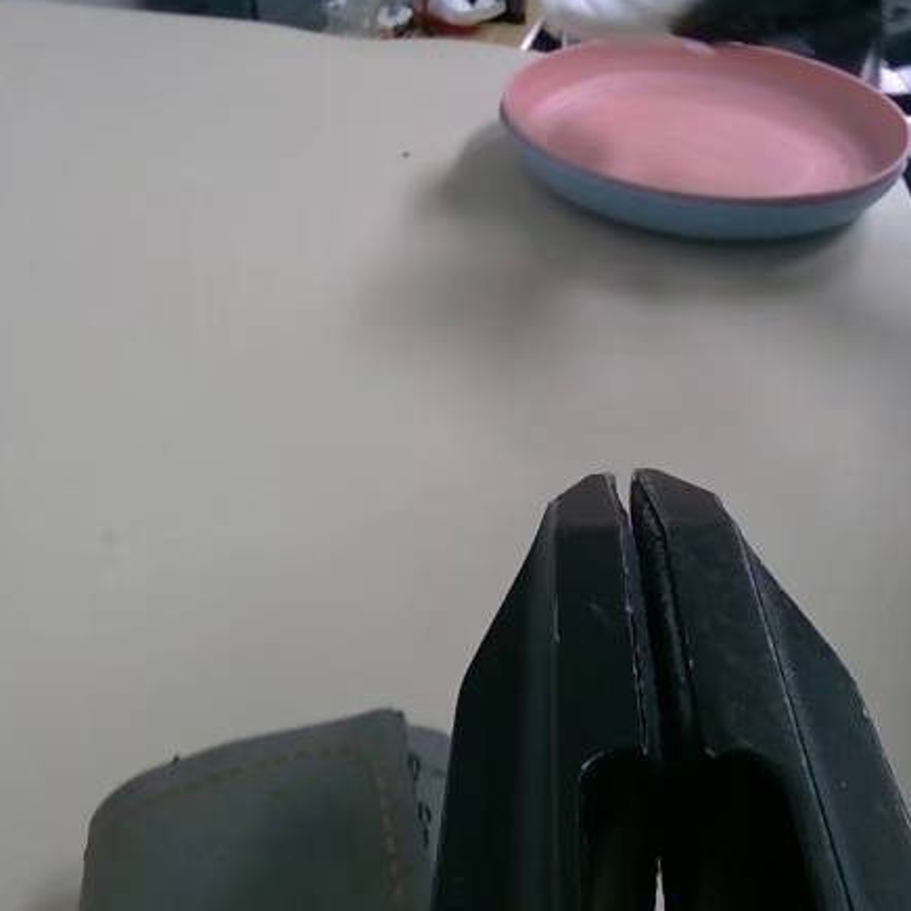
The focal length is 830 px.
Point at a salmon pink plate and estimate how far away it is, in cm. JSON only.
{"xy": [665, 134], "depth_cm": 41.1}
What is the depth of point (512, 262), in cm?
32.3
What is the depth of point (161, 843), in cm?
12.4
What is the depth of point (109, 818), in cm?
12.8
